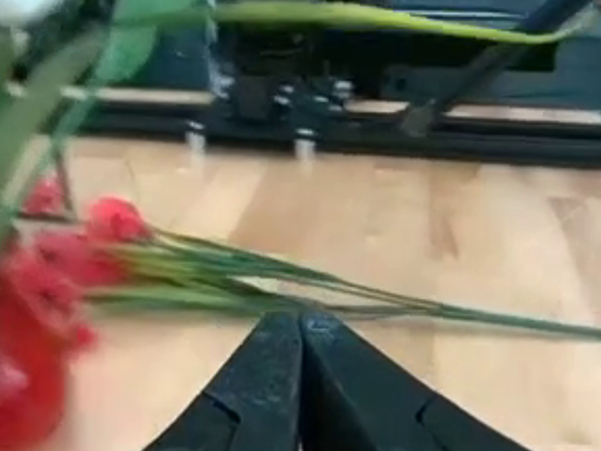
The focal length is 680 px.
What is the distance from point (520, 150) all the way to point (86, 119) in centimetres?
42.9

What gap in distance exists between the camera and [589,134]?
0.660 meters

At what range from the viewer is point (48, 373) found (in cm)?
29.8

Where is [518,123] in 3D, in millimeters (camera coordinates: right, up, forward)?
(204, 97, 668)

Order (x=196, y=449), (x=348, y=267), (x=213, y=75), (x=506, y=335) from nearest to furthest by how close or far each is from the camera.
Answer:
(x=196, y=449) → (x=506, y=335) → (x=348, y=267) → (x=213, y=75)

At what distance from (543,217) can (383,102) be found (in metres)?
0.231

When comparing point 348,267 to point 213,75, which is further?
point 213,75

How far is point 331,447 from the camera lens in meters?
0.082

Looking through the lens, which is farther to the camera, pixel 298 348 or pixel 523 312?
pixel 523 312

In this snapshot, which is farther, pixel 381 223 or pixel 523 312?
pixel 381 223

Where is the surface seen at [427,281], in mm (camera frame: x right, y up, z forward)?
(81, -37, 453)

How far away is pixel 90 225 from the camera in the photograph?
0.419 metres

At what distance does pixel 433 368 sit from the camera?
1.223ft

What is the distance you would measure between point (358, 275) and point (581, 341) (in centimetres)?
13.6

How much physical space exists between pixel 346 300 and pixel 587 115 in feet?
1.372

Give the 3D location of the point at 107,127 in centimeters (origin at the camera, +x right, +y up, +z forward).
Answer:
(-20.3, 10.2, 68.7)

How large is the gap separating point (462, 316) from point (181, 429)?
367mm

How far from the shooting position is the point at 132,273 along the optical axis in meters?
0.412

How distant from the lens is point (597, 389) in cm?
36.5

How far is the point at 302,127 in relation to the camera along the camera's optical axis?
2.134 ft

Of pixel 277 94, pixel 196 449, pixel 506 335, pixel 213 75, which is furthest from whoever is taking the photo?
pixel 213 75

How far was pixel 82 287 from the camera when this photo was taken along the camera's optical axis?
39.7 cm

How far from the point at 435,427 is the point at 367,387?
1.1 centimetres
